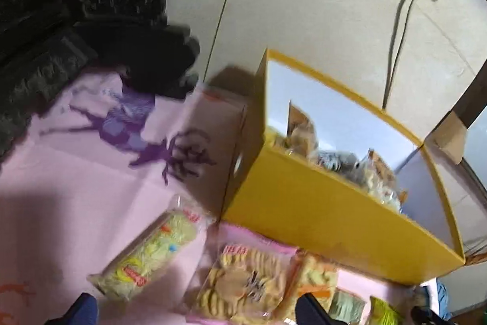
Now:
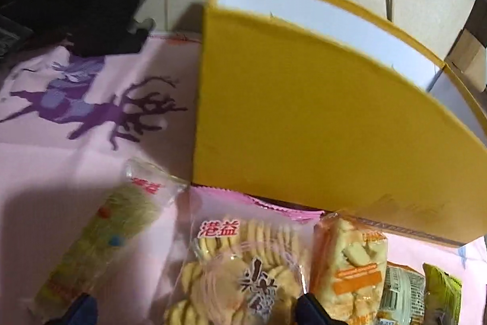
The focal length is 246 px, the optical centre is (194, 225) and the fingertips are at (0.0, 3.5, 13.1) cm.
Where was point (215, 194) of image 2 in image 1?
[235, 228]
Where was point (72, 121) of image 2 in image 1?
[130, 151]
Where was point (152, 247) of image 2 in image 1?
[189, 256]
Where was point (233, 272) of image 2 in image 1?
[240, 276]
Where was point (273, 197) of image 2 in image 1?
[269, 235]
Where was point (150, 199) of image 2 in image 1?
[193, 225]
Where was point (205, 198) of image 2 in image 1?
[229, 230]
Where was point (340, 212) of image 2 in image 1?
[309, 251]
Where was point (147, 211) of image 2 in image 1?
[191, 233]
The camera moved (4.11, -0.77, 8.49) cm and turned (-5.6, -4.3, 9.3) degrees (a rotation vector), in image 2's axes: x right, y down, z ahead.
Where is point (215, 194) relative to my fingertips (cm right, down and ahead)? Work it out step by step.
In image 1: (235, 228)
Lens distortion: small
Corrected for the turn = (235, 228) rotated by (5.6, 4.3, -9.3) degrees = (252, 196)
Shift in x = 252 - 215 = 37 px
Pixels from centre = 252 - 194 = 58 px
Depth = (focal length * move right - pixels from centre * move ahead) / shift = (246 * 4.11 - 58 * 8.49) / 37 = (1011.06 - 492.42) / 37 = 518.64 / 37 = 14.0 cm
Right of the camera = (x - centre x) * depth / focal length = (215 - 194) * 14.0 / 246 = 1.2 cm
Down from the camera = (y - centre y) * depth / focal length = (194 - 225) * 14.0 / 246 = -1.8 cm
Offset = (right, down, depth) - fingertips = (1.2, -1.8, 14.0) - (0.0, 3.5, 13.1) = (1.2, -5.3, 0.9) cm
Would the fingertips close on that exact spot? no
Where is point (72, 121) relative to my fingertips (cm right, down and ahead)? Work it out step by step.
In image 1: (130, 151)
Lens distortion: too large to triangulate
Depth ~ 18.9 cm
Right of the camera ~ -11.2 cm
Down from the camera ~ -9.4 cm
Offset = (right, down, depth) - fingertips = (-11.2, -9.4, 18.9) - (0.0, 3.5, 13.1) = (-11.2, -12.9, 5.8) cm
Would the fingertips close on that exact spot? no
